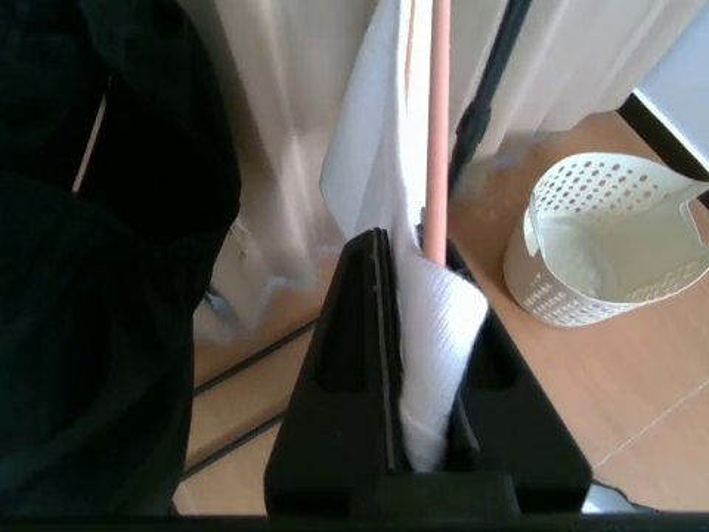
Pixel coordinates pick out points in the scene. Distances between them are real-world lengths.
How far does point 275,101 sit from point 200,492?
37.27 inches

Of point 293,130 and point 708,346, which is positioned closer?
point 293,130

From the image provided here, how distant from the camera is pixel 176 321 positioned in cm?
35.8

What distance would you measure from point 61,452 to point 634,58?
1503mm

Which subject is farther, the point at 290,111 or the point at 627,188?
the point at 627,188

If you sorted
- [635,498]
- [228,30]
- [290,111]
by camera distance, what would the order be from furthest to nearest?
[635,498]
[290,111]
[228,30]

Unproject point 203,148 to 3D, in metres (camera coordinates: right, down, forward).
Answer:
(-0.117, -0.091, 0.373)

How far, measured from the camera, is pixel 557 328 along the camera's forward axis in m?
1.291

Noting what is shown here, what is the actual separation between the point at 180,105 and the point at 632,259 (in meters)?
1.214

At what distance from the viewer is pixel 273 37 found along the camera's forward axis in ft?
1.818

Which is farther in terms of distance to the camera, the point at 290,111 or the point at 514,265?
the point at 514,265

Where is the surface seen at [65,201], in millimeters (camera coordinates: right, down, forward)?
(-149, -33, 248)

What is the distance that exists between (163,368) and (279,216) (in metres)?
0.577

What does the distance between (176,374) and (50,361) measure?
0.130 meters

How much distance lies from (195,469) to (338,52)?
994 mm

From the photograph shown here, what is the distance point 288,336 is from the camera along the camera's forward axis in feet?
4.198

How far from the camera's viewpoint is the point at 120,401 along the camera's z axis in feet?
1.033

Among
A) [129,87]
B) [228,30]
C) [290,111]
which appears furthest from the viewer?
[290,111]

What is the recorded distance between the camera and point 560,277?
4.293 ft

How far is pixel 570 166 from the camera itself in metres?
1.133

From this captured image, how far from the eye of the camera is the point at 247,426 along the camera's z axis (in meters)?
1.197

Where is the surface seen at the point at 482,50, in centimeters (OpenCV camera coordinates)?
(20.8, -35.2, 78.0)

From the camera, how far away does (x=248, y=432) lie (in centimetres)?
118.9
